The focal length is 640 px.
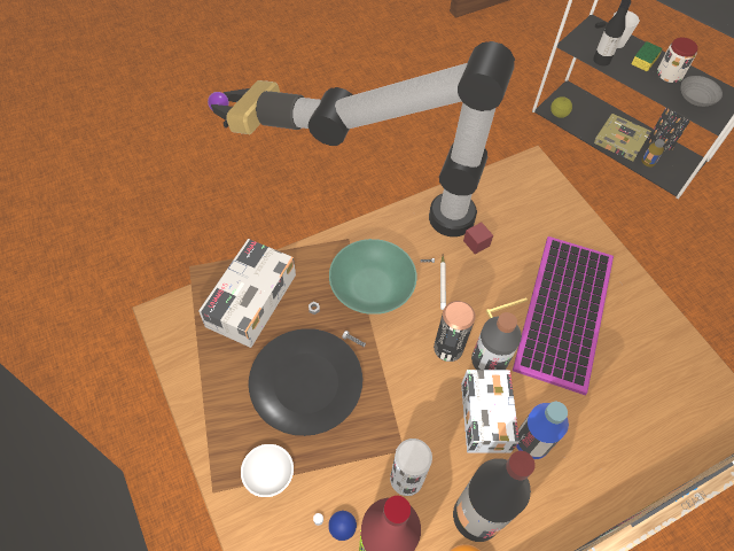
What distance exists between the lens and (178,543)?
5.513ft

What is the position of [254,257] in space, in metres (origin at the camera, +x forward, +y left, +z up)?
(1.166, 0.204, 0.032)

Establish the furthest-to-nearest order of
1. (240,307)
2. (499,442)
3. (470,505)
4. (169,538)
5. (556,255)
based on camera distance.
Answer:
1. (169,538)
2. (556,255)
3. (240,307)
4. (499,442)
5. (470,505)

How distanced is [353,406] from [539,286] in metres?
0.422

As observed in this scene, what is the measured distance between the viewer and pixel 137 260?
83.85 inches

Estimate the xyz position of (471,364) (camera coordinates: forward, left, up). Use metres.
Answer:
(1.139, -0.186, -0.157)

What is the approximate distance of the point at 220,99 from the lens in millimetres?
1245

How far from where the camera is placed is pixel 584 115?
252.7cm

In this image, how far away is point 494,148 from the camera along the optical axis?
2430 millimetres

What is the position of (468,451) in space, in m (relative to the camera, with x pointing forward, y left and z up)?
(1.051, -0.166, -0.287)

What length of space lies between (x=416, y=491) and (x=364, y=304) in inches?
13.64

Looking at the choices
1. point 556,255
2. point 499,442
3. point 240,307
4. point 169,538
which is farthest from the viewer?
point 169,538

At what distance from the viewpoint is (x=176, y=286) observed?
2.082 metres

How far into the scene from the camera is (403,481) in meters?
0.948

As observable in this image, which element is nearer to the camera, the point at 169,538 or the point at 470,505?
the point at 470,505

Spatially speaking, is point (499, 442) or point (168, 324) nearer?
point (499, 442)

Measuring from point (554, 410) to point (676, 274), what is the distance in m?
1.446

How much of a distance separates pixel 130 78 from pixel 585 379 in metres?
2.193

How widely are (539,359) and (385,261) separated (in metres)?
0.335

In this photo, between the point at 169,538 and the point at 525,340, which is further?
the point at 169,538

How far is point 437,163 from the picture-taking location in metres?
2.384

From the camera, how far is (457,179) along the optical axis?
3.753 feet

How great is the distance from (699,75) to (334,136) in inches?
65.12
